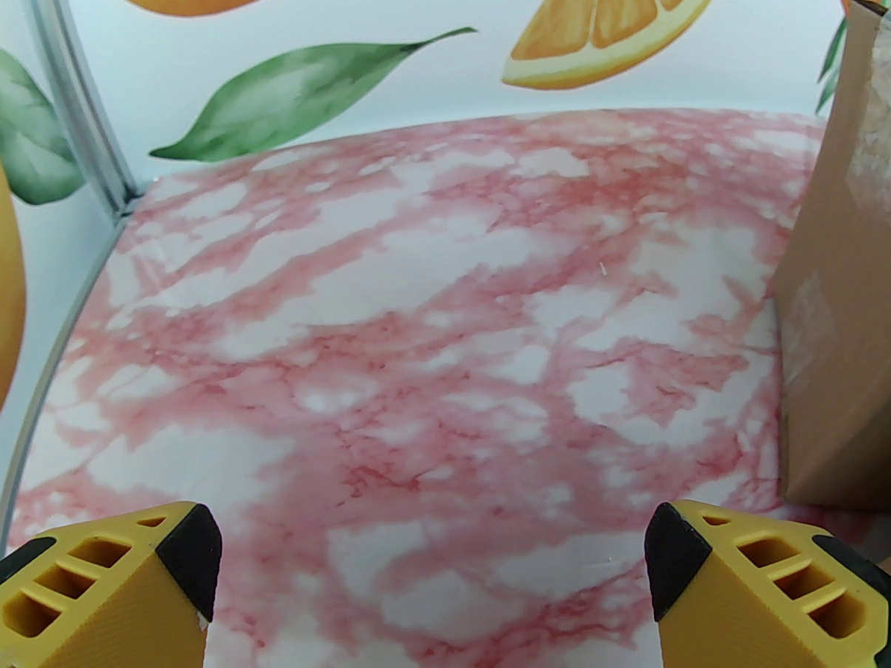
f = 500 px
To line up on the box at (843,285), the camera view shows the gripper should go up.
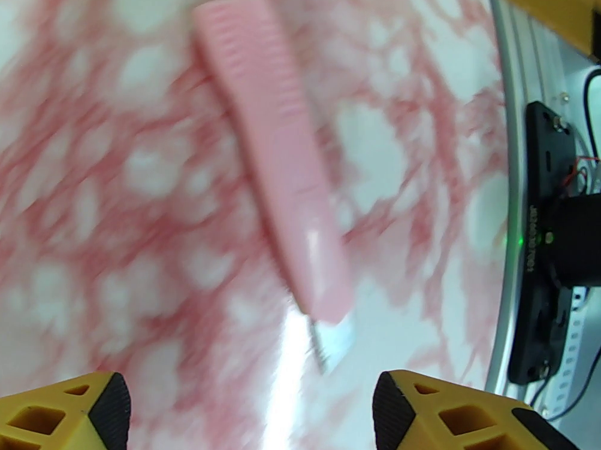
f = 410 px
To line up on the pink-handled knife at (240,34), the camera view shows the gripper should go up.
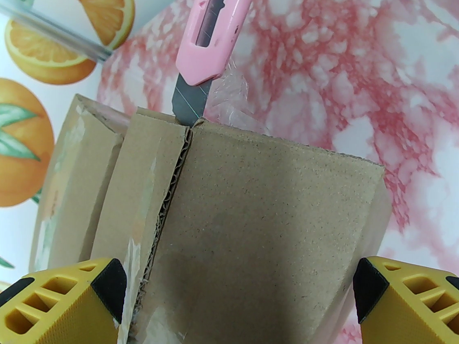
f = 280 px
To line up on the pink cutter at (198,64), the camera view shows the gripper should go up.
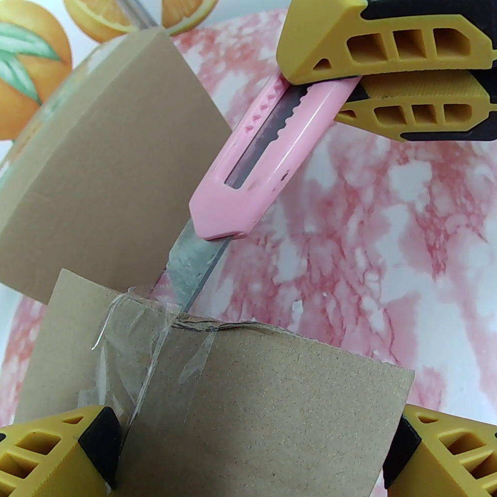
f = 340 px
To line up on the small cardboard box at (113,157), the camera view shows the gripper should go up.
